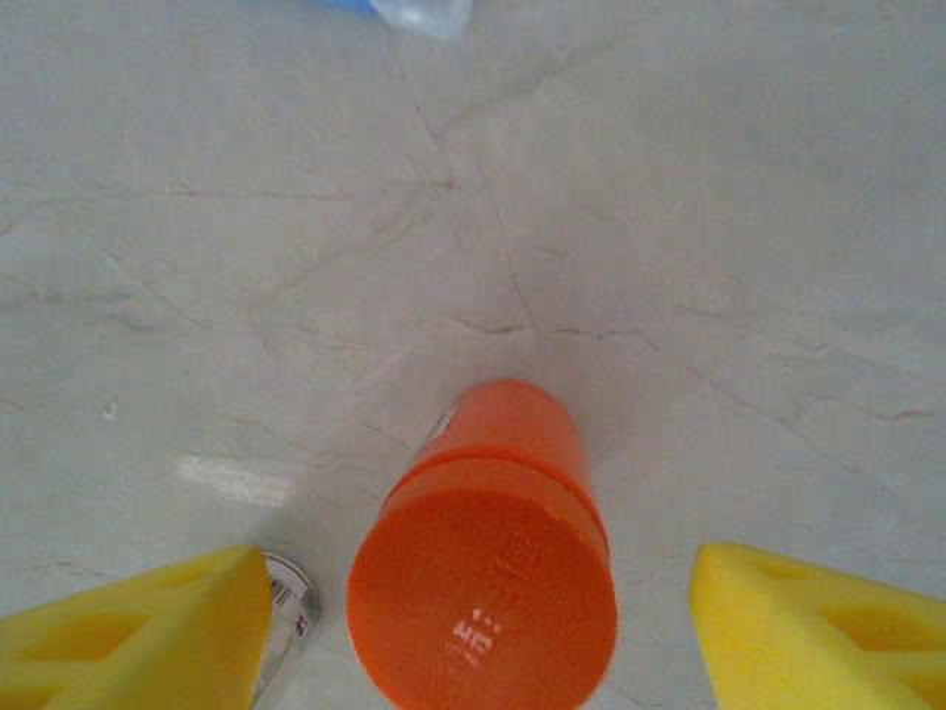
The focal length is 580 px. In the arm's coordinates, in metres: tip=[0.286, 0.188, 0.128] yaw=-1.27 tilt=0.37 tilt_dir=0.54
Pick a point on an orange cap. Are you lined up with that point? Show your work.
Orange cap: at (481, 590)
Going straight down, the gripper lands at: (479, 552)
Gap right in the picture: about 0.000 m
Gap up in the picture: about -0.006 m
Picture right, in the arm's axes = (cos(yaw), sin(yaw)) = (cos(-1.27), sin(-1.27)) = (0.296, -0.955)
Picture up, in the arm's axes = (-sin(yaw), cos(yaw)) = (0.955, 0.296)
Move = gap right * picture right + gap up * picture up = 0.000 * (0.296, -0.955) + (-0.006) * (0.955, 0.296) = (-0.006, -0.002) m
New position = tip + move = (0.286, 0.188) + (-0.006, -0.002) = (0.280, 0.186) m
Length of the move = sqrt((-0.006)^2 + (-0.002)^2) = 0.006 m
Lined up (within 0.02 m)? 0.006 < 0.02, so yes
